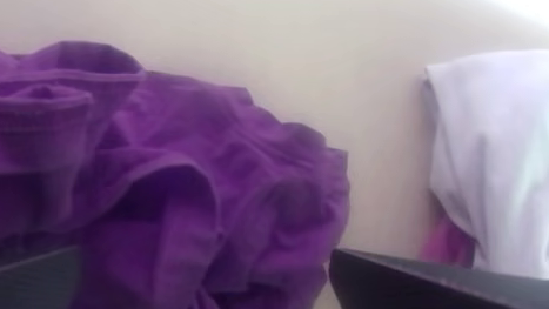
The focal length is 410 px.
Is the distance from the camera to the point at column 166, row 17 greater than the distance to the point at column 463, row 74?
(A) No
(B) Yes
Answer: B
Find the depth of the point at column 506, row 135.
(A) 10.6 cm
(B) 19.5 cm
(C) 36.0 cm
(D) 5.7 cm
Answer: B
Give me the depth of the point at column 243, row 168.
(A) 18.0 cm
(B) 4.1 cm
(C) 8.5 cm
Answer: A
